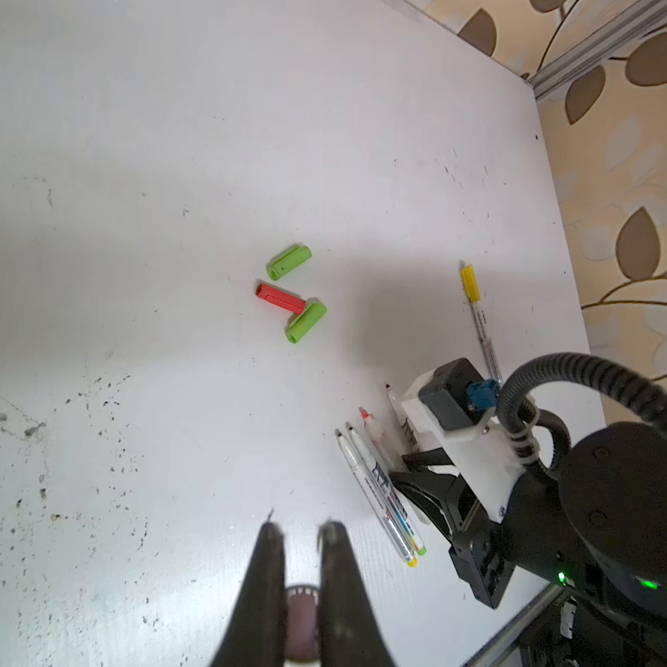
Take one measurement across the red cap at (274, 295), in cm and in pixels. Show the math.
Physical size ≈ 4.2 cm
Edge pixels: (256, 287), (304, 308)
Size in the image = √((304 − 256)² + (308 − 287)²) = 52 px
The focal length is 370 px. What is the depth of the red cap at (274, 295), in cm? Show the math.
Distance from the camera = focal length × physical size ÷ size in the image = 370 × 4.2 ÷ 52 = 29.9 cm
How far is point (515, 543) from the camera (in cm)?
24.0
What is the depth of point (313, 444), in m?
0.289
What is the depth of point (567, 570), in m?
0.219
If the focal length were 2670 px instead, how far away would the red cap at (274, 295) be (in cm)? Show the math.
Distance from the camera = focal length × physical size ÷ size in the image = 2670 × 4.2 ÷ 52 = 215.7 cm
